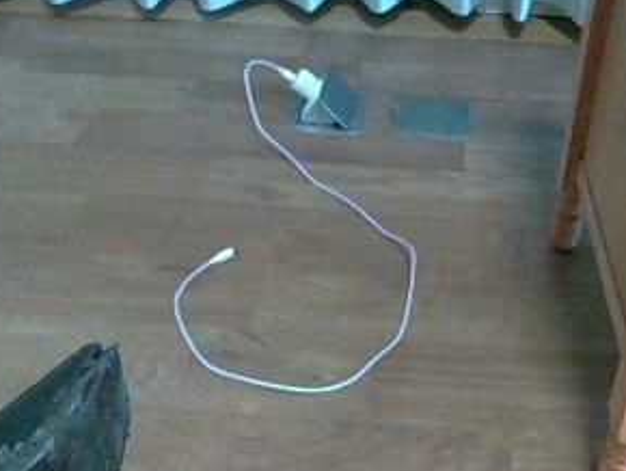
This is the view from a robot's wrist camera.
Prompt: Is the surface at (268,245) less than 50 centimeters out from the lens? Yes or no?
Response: no

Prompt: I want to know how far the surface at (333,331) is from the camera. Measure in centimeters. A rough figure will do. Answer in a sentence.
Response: In camera coordinates, the surface at (333,331) has a depth of 90 centimeters.

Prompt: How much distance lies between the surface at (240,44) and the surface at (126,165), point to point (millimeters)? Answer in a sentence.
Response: Going straight from the surface at (240,44) to the surface at (126,165) covers 419 millimeters.

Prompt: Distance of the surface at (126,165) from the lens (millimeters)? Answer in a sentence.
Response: The surface at (126,165) lies at roughly 1163 millimeters from the camera.

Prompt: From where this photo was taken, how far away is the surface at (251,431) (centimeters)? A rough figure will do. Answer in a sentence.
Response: From the lens, the surface at (251,431) is about 79 centimeters away.

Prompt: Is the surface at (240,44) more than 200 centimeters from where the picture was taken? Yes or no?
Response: no

